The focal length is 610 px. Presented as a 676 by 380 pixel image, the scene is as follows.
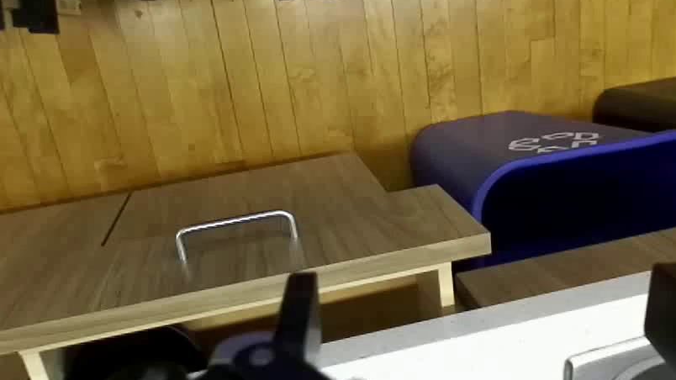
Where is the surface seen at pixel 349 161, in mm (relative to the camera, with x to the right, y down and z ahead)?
(22, -52, 1160)

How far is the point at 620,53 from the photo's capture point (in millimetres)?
1350

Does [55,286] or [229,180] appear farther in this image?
[229,180]

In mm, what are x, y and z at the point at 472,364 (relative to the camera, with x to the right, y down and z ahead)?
(112, 146, 500)

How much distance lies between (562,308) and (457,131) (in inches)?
28.49

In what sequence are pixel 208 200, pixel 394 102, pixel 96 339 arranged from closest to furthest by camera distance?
1. pixel 96 339
2. pixel 208 200
3. pixel 394 102

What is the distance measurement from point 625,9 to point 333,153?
705 mm

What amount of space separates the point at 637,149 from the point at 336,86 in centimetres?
59.0

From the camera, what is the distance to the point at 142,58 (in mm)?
1210

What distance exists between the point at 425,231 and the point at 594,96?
3.277 feet

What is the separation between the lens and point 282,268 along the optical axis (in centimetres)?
51.2

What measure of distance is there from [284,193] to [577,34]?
0.754 m

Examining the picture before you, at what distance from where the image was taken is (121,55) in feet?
3.947

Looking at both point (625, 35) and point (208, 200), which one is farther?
point (625, 35)

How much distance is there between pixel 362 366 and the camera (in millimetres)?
484

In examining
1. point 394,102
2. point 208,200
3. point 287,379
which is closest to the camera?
point 287,379

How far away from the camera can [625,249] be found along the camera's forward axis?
2.167 ft

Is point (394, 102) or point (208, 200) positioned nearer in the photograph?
point (208, 200)

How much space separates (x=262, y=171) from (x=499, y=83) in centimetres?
54.9

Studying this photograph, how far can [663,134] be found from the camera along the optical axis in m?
0.886

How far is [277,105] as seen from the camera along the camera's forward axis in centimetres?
126.8

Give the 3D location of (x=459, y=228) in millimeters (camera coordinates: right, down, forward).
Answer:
(108, 34, 539)

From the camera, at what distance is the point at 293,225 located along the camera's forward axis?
1.874ft
